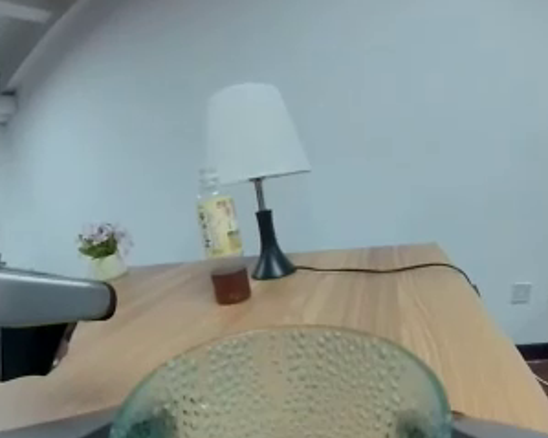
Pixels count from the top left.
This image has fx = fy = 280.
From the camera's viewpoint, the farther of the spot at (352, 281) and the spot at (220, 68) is the spot at (220, 68).
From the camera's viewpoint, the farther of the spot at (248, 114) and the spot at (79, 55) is the spot at (79, 55).
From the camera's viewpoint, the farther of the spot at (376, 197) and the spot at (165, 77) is the spot at (165, 77).
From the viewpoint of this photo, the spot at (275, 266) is 0.51 m away.
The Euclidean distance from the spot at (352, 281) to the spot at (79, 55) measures 2.18 m.
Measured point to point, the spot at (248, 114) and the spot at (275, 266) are 0.27 m apart.
